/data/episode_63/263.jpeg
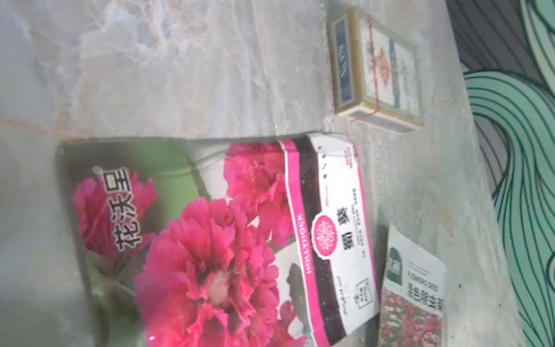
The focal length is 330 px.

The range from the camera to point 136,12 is 0.14 metres.
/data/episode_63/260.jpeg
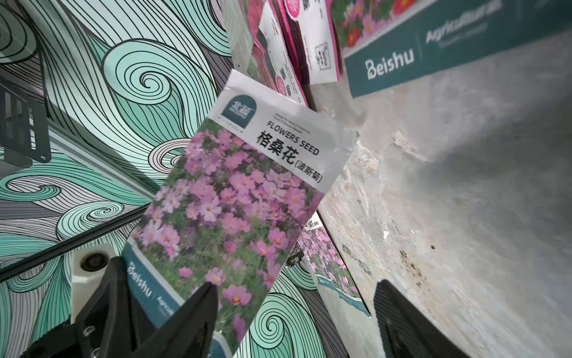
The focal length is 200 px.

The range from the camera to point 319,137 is 0.13 metres.
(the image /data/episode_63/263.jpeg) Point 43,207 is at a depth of 0.10 metres.
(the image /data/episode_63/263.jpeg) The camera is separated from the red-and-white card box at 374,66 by 0.23 metres.
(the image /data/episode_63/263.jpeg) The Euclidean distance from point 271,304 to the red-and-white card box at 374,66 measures 0.16 metres.
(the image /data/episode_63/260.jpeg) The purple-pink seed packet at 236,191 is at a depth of 0.14 metres.
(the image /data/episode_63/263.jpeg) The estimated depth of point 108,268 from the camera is 0.11 metres.
